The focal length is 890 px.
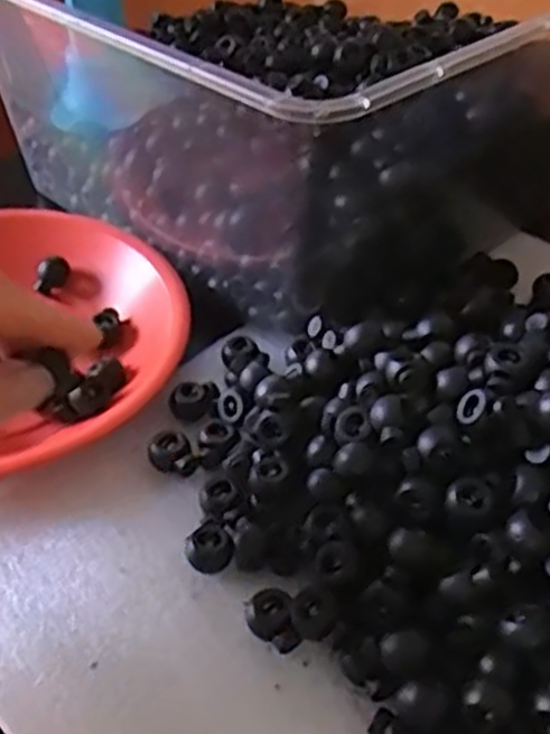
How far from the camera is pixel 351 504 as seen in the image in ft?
1.10

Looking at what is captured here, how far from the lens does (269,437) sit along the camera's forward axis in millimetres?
364

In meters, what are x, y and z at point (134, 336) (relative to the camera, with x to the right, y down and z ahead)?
(-0.071, -0.016, 0.455)

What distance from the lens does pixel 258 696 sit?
1.029 ft

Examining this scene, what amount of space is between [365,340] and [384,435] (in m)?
0.06

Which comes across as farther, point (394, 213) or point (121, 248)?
point (121, 248)

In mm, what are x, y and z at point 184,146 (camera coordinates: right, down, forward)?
(-48, -116, 463)

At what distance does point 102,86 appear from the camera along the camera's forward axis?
50.3 centimetres

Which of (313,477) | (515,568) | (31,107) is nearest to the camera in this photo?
(515,568)

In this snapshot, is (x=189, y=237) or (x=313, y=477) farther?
(x=189, y=237)

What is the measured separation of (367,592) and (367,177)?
18.7 centimetres

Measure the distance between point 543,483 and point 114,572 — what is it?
6.40 inches

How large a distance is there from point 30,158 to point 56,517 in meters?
0.26

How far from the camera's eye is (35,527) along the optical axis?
36.4 cm

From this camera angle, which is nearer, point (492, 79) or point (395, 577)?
point (395, 577)

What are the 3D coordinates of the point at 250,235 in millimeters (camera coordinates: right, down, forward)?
(-12, -62, 418)

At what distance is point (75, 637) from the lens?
328 mm

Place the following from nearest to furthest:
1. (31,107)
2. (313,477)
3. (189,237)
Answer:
1. (313,477)
2. (189,237)
3. (31,107)

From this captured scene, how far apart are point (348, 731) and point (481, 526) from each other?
81 mm

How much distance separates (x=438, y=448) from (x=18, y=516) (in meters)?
0.17

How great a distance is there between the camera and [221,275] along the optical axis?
45.1 centimetres

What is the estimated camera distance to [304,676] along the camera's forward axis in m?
0.32

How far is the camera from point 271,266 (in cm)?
41.4
